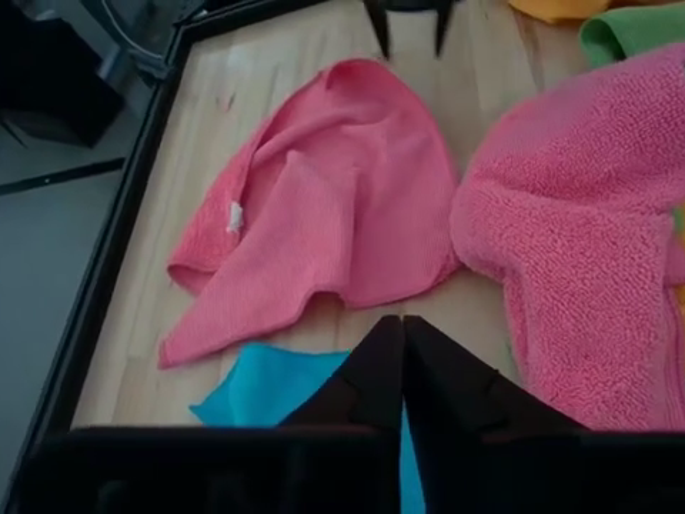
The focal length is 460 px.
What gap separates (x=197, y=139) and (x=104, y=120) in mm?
2060

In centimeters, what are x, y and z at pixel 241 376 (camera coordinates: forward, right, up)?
(30.5, -6.6, -7.8)

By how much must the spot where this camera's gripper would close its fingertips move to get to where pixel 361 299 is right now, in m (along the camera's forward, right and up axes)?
(0.206, -0.003, -0.009)

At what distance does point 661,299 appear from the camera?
19.1 cm

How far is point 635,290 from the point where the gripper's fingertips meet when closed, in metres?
0.140

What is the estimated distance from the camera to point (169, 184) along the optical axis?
477mm

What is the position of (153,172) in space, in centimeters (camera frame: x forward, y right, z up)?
(49.8, -19.9, 8.9)

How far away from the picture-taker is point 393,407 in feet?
0.209

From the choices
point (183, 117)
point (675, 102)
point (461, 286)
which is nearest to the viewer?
point (675, 102)

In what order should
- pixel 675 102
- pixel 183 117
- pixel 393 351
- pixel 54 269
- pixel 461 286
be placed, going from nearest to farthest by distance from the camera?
pixel 393 351 → pixel 675 102 → pixel 461 286 → pixel 183 117 → pixel 54 269

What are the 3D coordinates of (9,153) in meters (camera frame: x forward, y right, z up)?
(2.439, -1.703, 0.528)

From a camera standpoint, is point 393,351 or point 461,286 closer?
point 393,351

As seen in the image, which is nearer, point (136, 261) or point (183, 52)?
point (136, 261)

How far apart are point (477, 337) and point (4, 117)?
2.729 m

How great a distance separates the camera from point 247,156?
0.411 m

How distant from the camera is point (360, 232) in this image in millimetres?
343

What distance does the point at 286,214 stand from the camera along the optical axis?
37.0cm

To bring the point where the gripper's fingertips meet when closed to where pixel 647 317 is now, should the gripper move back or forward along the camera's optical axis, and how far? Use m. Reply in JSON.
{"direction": "forward", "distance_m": 0.082}

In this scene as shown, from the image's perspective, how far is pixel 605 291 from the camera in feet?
0.649

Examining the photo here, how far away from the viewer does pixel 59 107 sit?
2.070 metres

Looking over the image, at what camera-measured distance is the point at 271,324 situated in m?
0.326

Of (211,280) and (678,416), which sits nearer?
(678,416)

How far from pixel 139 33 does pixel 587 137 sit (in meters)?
2.837

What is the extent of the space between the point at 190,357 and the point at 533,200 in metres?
0.254

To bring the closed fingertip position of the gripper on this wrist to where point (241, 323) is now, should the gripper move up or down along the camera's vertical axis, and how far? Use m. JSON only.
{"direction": "down", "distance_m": 0.027}

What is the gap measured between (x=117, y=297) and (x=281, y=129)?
212 mm

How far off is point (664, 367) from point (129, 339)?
0.379m
